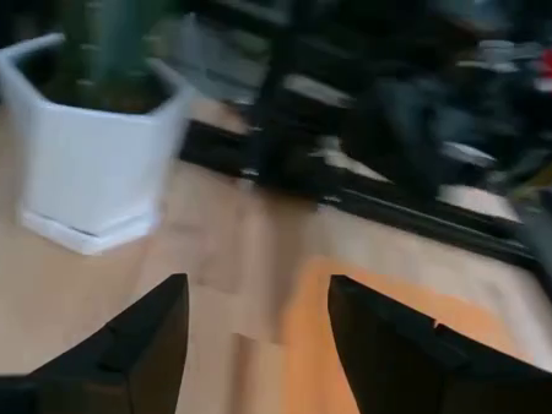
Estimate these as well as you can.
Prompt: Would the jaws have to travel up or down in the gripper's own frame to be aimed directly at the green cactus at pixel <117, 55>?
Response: up

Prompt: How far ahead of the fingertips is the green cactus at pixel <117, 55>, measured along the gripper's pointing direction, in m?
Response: 0.205 m

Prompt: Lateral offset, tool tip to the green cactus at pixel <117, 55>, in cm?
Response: left 8.6 cm

